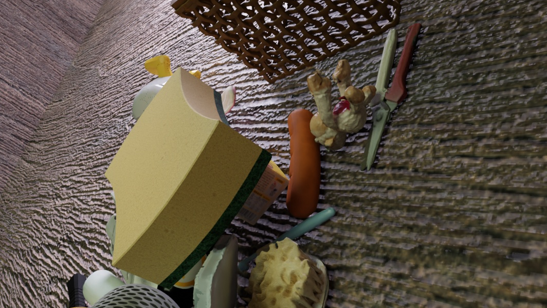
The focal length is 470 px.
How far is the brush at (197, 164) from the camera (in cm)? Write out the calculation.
Opposite edges: (217, 106), (112, 264)
True size across the view ≈ 23.9 cm
Size in pixels = sqrt((217 - 112)^2 + (264 - 106)^2) = 190 px
Depth = focal length * true size / size in pixels = 470 * 23.9 / 190 = 59.1 cm
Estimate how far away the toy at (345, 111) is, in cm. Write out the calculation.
Opposite edges: (341, 59), (341, 147)
True size across the view ≈ 10.7 cm
Size in pixels = 147 - 59 = 88 px
Depth = focal length * true size / size in pixels = 470 * 10.7 / 88 = 57.1 cm
